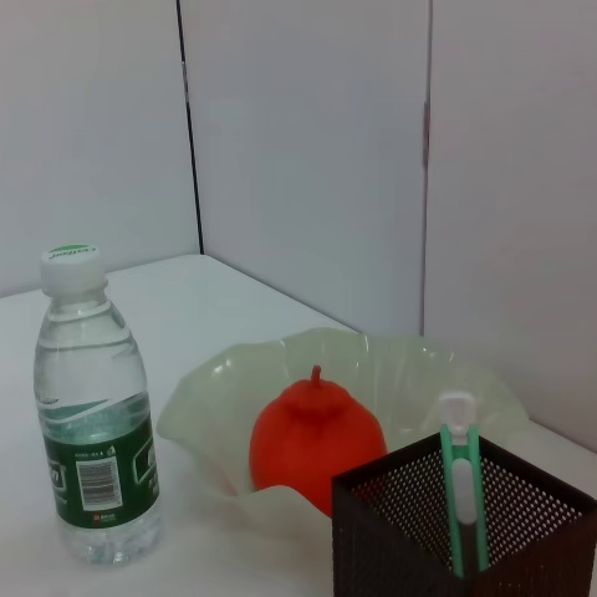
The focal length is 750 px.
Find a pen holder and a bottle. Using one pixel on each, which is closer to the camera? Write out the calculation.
Pen holder: at (392, 550), depth ~ 27.5 cm
Bottle: at (91, 397), depth ~ 39.0 cm
Comparison: 27.5 < 39.0
Closer to the camera: pen holder
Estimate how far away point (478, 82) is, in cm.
50.4
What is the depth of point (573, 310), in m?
0.48
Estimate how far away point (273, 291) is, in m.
0.80
